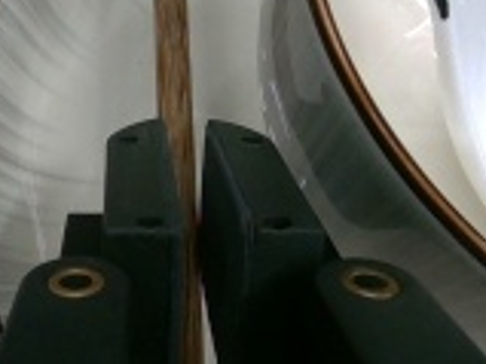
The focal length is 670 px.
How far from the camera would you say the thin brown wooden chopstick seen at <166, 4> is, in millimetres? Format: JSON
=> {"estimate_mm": 112}
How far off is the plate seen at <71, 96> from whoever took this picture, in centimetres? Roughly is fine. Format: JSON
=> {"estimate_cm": 14}
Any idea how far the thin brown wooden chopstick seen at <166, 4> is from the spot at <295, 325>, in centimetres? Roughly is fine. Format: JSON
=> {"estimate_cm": 6}
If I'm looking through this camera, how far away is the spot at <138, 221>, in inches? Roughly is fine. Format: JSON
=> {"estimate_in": 3}
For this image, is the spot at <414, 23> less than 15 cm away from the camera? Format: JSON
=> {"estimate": true}
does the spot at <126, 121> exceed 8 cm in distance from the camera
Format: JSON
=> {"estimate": true}
